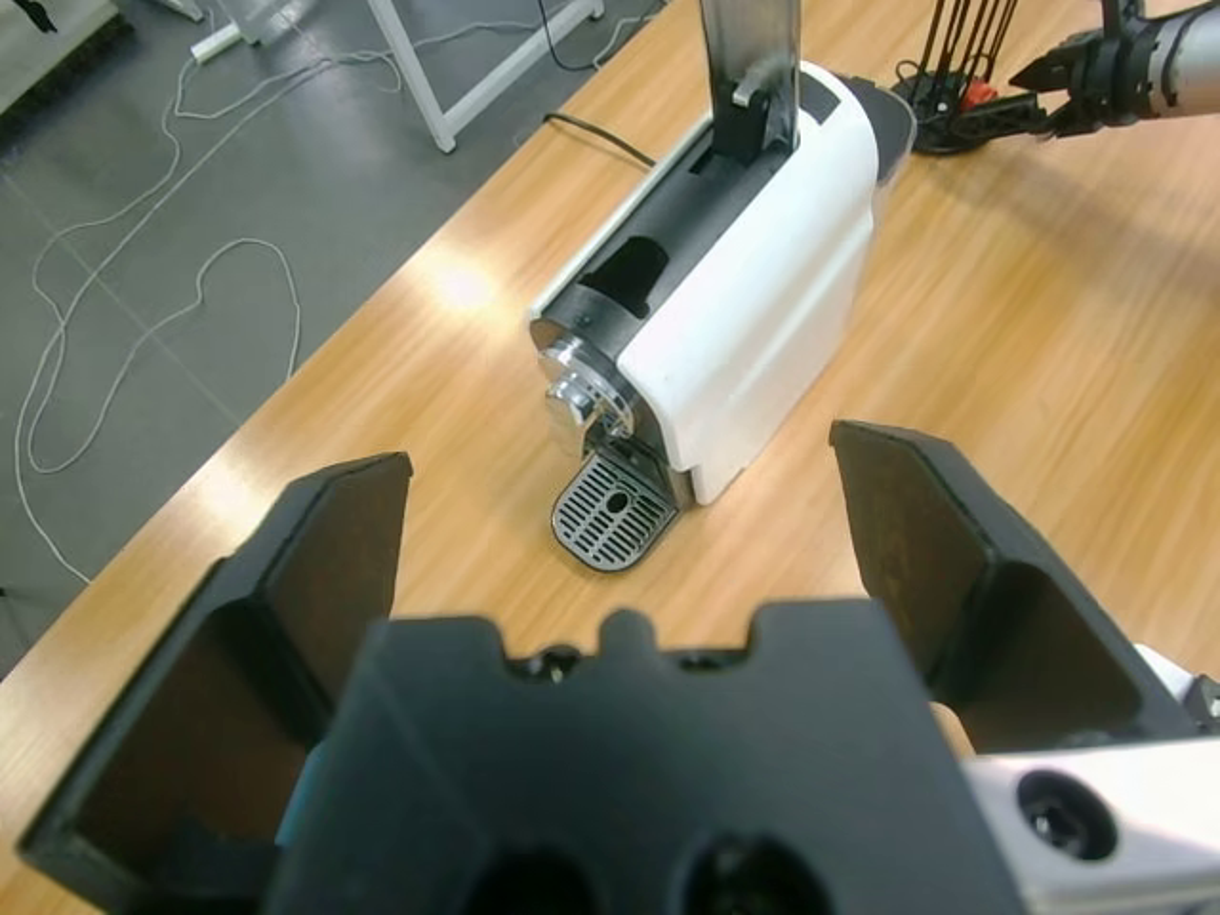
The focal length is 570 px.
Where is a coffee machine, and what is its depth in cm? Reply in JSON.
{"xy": [734, 315], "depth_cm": 27.7}
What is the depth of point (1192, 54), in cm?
33.7
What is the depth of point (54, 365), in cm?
175.1
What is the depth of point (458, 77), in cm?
188.4
